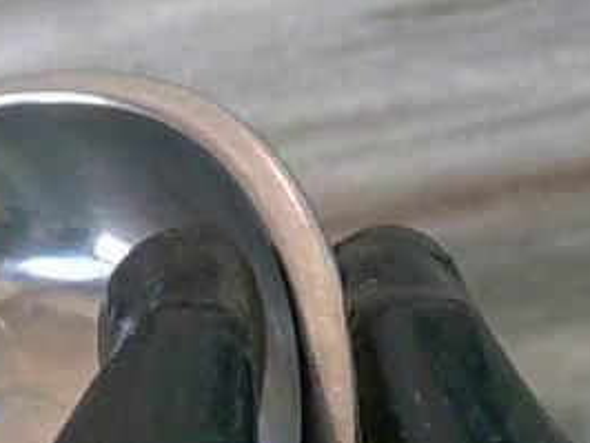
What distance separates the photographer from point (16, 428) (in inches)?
5.66

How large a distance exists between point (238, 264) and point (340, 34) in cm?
12.7

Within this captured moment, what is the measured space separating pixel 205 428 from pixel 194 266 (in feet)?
0.09

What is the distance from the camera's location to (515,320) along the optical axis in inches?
5.35

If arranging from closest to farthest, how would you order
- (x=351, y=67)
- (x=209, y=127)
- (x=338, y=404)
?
(x=338, y=404), (x=209, y=127), (x=351, y=67)

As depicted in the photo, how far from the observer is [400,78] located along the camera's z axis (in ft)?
0.62

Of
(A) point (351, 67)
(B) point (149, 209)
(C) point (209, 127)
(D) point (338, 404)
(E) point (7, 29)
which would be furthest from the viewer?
(E) point (7, 29)

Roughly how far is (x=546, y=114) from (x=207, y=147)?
0.08 metres

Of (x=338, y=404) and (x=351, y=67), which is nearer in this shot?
(x=338, y=404)

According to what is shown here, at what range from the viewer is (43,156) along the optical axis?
14.8 centimetres

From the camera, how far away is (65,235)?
0.16 metres

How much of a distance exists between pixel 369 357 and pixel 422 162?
0.302 ft

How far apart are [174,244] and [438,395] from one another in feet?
0.12

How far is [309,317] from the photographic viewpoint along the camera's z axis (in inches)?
3.49

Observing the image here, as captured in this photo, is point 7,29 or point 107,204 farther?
point 7,29

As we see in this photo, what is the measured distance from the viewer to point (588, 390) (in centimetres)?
12.4

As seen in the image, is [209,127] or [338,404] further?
[209,127]

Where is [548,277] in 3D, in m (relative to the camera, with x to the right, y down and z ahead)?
(0.038, 0.008, 0.141)

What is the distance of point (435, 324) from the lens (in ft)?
0.26

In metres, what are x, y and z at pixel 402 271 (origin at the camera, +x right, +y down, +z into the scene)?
(0.011, 0.005, 0.095)

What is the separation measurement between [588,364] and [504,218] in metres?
0.03

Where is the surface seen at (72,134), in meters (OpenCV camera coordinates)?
(-0.036, -0.014, 0.142)

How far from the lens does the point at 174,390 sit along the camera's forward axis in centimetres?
6.7
